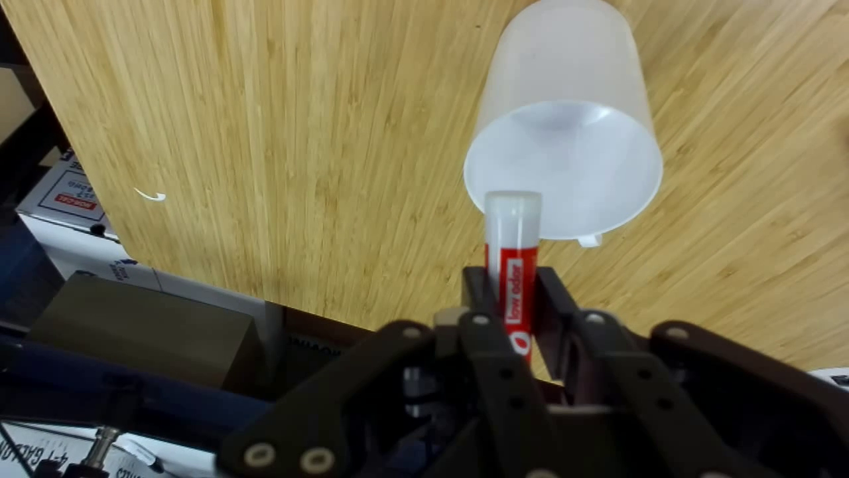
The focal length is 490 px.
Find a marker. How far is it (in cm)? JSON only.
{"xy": [513, 265], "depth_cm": 15.6}
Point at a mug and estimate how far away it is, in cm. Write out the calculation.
Pixel: (563, 66)
Opposite edges: (482, 96), (656, 141)
Apparent span = √((656 - 482)² + (141 - 96)²) = 180 px
True span ≈ 6.9 cm
Depth = focal length · true span / apparent span = 490 · 6.9 / 180 = 18.8 cm
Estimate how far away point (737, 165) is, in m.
0.271
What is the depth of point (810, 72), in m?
0.225
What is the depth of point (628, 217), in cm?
20.0
